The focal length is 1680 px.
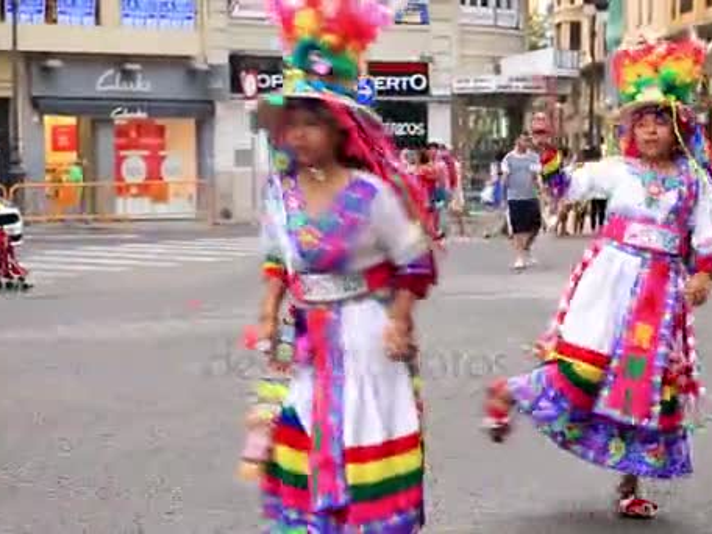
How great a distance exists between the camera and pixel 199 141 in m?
41.9

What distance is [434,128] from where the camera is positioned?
4512cm

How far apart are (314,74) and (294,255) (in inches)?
22.1

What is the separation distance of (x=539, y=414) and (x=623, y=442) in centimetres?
36

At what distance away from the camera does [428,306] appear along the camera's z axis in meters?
16.1

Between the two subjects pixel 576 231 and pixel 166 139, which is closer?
pixel 576 231

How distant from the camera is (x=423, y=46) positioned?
45.3 metres

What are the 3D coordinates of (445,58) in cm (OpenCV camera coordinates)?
(244, -567, 4581)

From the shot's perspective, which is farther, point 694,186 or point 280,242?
point 694,186

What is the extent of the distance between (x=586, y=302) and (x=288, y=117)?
2.26 meters

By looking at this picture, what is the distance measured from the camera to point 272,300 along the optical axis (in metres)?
5.37

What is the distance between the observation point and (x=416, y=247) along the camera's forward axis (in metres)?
5.12

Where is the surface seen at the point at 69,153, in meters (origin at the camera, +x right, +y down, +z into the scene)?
(-6.85, -2.70, 40.23)

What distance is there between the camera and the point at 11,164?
37.7 meters

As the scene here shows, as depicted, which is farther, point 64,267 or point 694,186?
point 64,267

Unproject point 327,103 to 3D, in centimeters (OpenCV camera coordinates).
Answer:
(-9, -50, 511)

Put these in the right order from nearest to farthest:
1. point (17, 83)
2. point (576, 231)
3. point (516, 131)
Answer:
point (576, 231) < point (17, 83) < point (516, 131)

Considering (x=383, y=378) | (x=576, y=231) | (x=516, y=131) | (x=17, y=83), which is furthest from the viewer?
(x=516, y=131)

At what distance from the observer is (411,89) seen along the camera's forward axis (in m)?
44.7

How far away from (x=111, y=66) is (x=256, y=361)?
29.4 m

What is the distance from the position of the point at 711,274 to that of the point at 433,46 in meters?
39.1

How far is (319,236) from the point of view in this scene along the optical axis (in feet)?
16.9

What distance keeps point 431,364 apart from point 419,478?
6.54 m
